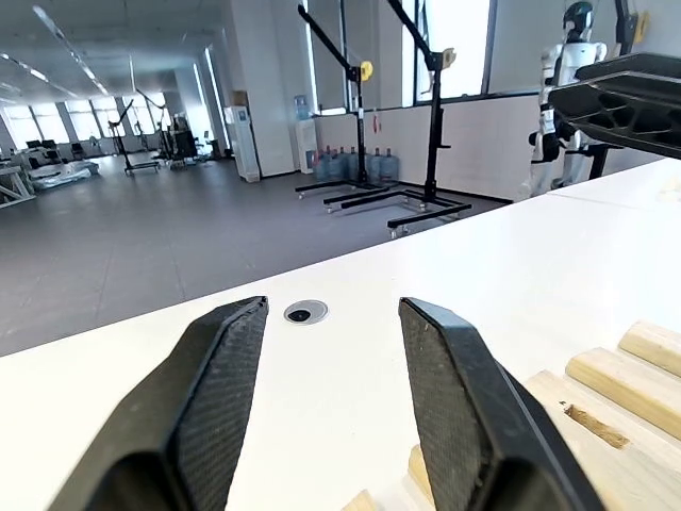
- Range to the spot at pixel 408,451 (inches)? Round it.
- Approx. 8 in
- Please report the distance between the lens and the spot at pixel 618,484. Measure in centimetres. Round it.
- Approx. 16 cm
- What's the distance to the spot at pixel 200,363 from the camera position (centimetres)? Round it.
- Approx. 6 cm
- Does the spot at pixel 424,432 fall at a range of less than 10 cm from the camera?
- Yep
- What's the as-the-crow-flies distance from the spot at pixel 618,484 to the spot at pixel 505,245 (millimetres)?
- Approx. 397 mm
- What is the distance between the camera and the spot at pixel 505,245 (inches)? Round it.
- Approx. 20 in
